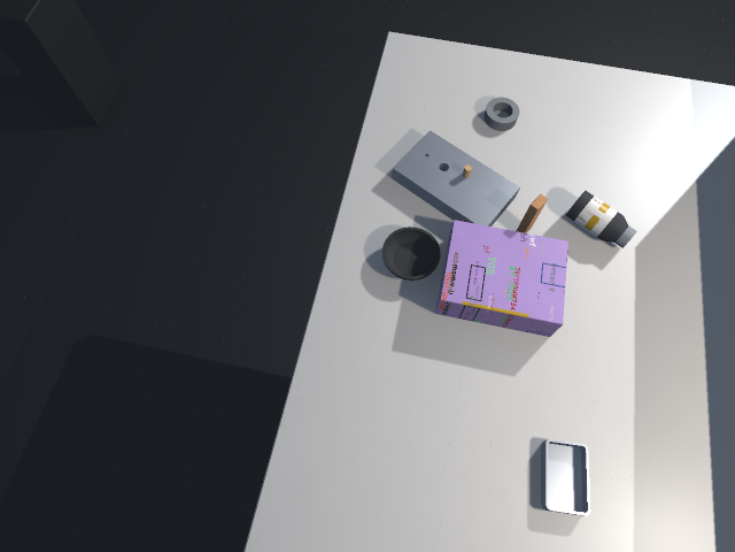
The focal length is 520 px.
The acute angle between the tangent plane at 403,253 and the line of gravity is 90 deg.
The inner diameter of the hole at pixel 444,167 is 15 millimetres.
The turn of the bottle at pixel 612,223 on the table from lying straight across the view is 42 deg.
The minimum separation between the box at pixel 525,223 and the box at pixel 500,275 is 20 millimetres.
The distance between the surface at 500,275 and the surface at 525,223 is 99 millimetres.
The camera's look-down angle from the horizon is 66 deg.
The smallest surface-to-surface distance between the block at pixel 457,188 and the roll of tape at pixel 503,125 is 87 millimetres.
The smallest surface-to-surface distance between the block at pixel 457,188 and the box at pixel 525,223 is 33 millimetres.
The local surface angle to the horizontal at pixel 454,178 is 0 deg.
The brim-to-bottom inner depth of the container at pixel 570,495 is 16 millimetres.
